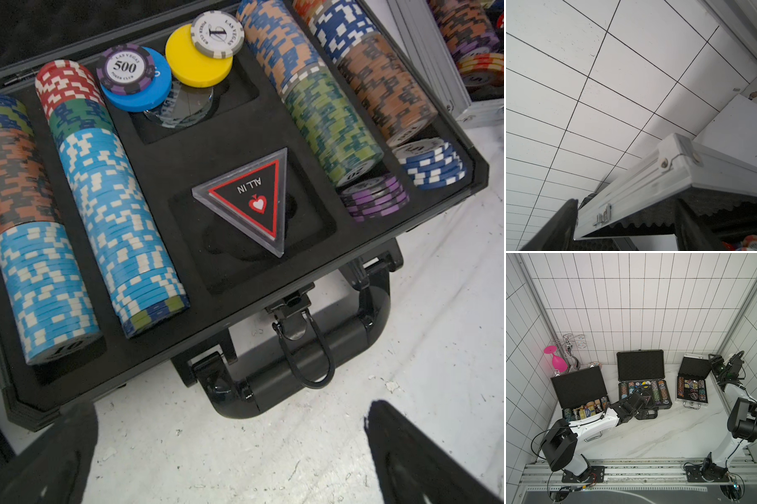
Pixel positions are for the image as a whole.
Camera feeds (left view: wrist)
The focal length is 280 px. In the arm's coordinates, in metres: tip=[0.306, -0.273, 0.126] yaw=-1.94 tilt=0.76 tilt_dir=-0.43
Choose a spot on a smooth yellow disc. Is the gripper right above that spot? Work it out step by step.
Smooth yellow disc: pixel (194, 66)
Going straight down, the gripper lands at: (213, 382)
Error right in the picture ≈ -0.014 m
Error up in the picture ≈ 0.198 m
Picture right, in the arm's axes = (cos(yaw), sin(yaw)) = (cos(-1.94), sin(-1.94)) = (-0.361, -0.933)
Picture up, in the arm's axes = (-sin(yaw), cos(yaw)) = (0.933, -0.361)
Move = error right · picture right + error up · picture up = -0.014 · (-0.361, -0.933) + 0.198 · (0.933, -0.361) = (0.190, -0.058) m
Goal = tip + move = (0.306, -0.273) + (0.190, -0.058) = (0.496, -0.331) m
Length of the move = √(0.190² + (-0.058)²) = 0.199 m
Lined up (within 0.02 m)? 0.199 ≥ 0.02, so no
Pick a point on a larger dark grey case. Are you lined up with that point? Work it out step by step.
Larger dark grey case: pixel (176, 148)
Going straight down, the gripper lands at: (213, 382)
Error right in the picture ≈ -0.026 m
Error up in the picture ≈ 0.139 m
Picture right, in the arm's axes = (cos(yaw), sin(yaw)) = (cos(-1.94), sin(-1.94)) = (-0.361, -0.933)
Picture up, in the arm's axes = (-sin(yaw), cos(yaw)) = (0.933, -0.361)
Move = error right · picture right + error up · picture up = -0.026 · (-0.361, -0.933) + 0.139 · (0.933, -0.361) = (0.139, -0.026) m
Goal = tip + move = (0.306, -0.273) + (0.139, -0.026) = (0.445, -0.299) m
Length of the move = √(0.139² + (-0.026)²) = 0.141 m
Lined up (within 0.02 m)? 0.141 ≥ 0.02, so no
